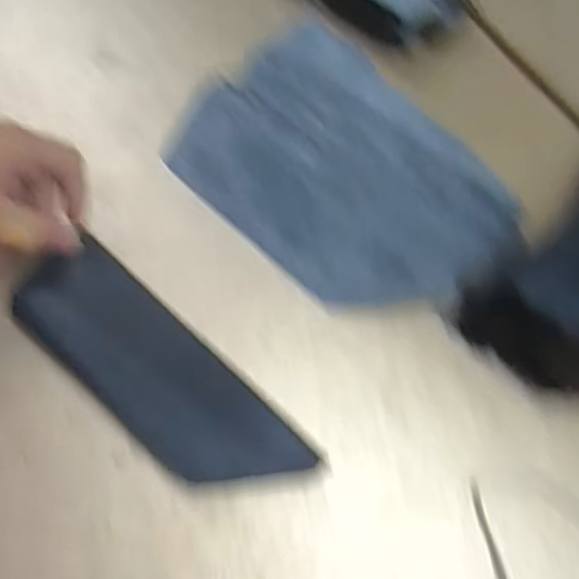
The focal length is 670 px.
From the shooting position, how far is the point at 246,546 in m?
0.388

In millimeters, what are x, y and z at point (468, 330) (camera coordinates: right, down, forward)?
(114, 26, 438)

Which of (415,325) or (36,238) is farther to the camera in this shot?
(415,325)

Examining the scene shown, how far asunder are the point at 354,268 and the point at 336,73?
13.5cm

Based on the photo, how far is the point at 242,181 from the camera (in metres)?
0.436

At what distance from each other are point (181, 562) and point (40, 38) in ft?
1.212

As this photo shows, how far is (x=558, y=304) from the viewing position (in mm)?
372

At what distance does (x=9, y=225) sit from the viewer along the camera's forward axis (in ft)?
1.161

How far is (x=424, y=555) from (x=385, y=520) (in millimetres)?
29

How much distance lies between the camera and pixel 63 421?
1.262 ft

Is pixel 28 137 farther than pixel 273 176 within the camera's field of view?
No

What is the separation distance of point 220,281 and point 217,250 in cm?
2.3

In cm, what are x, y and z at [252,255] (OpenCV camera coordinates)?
(-2.5, -2.3, 44.3)

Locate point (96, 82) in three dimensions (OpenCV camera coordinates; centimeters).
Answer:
(-14.0, -15.1, 47.0)

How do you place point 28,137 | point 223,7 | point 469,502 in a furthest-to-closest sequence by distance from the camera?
point 223,7 > point 469,502 > point 28,137

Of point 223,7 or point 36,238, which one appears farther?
point 223,7

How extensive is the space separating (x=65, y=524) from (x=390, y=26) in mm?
404

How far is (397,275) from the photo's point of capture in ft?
1.427

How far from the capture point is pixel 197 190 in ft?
1.477

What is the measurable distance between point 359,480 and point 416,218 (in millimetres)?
166

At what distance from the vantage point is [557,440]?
0.425 m

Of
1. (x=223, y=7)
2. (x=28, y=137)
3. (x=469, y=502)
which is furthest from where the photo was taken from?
(x=223, y=7)

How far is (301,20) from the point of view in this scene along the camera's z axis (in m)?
0.482
